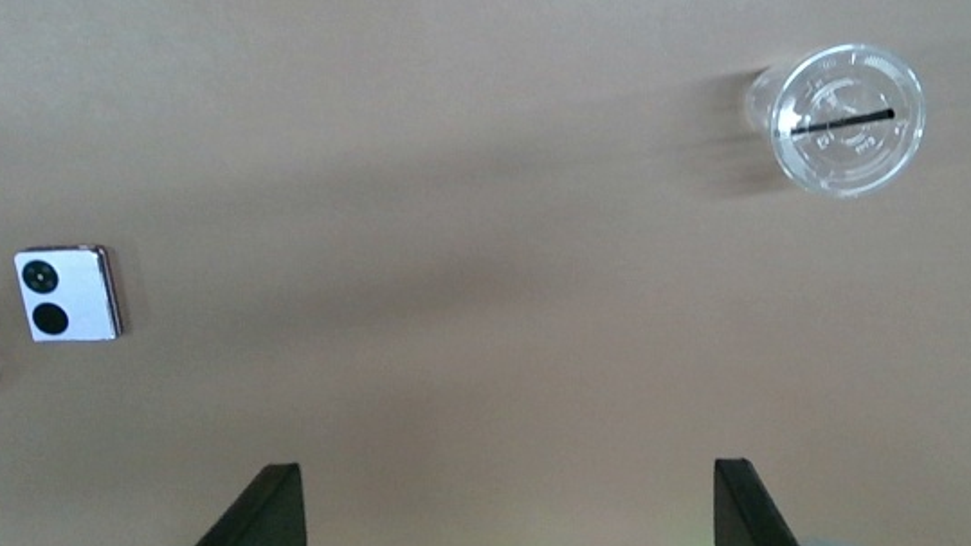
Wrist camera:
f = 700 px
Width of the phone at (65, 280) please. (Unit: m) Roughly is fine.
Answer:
0.08 meters
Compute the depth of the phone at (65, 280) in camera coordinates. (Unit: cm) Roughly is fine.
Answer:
61 centimeters
